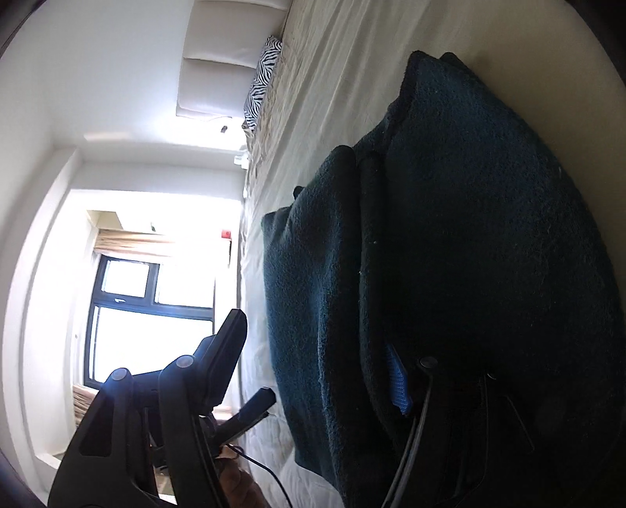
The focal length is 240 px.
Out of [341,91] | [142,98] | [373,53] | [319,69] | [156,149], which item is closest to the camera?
[373,53]

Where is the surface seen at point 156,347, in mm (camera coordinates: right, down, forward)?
(-1710, 1027, 2193)

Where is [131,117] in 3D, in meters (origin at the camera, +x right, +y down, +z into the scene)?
(-1.600, -1.232, 1.487)

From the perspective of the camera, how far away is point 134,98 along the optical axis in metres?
1.338

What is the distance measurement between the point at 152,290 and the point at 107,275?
2.391ft

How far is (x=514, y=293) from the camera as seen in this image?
73 mm

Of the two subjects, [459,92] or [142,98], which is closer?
[459,92]

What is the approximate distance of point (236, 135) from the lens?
1887 millimetres

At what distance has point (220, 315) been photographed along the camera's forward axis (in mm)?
2497

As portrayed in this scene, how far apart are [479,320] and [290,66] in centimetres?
87.2

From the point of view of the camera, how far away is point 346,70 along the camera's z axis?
0.774 feet

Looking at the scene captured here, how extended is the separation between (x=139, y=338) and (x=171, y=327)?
0.432 metres

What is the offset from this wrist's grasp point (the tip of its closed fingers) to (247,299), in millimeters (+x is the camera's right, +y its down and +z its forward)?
(-218, 118, 694)

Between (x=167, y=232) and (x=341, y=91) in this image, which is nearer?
(x=341, y=91)

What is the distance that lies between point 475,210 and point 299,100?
0.480m

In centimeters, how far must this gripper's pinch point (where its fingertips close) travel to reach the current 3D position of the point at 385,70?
21.5

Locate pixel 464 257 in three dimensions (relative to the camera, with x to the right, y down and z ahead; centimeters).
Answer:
(7.1, 0.1, 9.7)

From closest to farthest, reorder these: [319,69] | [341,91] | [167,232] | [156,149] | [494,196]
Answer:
[494,196]
[341,91]
[319,69]
[156,149]
[167,232]

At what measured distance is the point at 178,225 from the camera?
2.388 meters

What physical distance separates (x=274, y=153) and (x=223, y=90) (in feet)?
4.204

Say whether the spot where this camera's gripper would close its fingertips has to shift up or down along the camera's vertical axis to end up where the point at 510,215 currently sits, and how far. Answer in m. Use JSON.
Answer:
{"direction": "up", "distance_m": 0.053}

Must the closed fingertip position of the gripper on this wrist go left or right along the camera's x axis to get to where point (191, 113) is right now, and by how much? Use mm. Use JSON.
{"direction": "left", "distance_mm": 950}

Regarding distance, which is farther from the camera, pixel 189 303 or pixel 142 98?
pixel 189 303

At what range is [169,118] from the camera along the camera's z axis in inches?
63.66

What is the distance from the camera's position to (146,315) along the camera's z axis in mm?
2289

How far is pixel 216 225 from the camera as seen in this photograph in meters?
2.476

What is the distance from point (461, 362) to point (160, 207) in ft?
8.546
